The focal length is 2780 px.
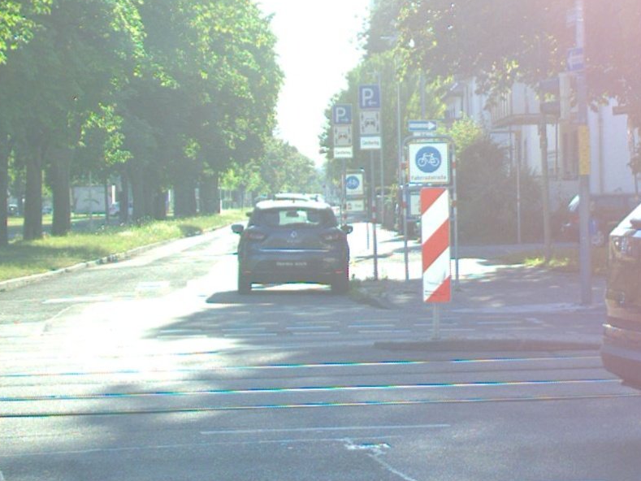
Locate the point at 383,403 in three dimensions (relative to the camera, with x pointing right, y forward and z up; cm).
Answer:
(41, 1822, -106)

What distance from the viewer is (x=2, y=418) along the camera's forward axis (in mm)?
17852

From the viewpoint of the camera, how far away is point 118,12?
69005 millimetres

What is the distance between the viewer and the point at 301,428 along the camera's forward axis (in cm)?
1658

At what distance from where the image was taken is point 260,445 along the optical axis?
15658mm

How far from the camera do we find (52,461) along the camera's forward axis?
15032mm

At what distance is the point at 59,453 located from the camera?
1555 cm

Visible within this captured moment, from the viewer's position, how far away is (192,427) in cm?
1662

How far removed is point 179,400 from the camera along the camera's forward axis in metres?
18.8

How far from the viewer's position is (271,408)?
18.0 meters
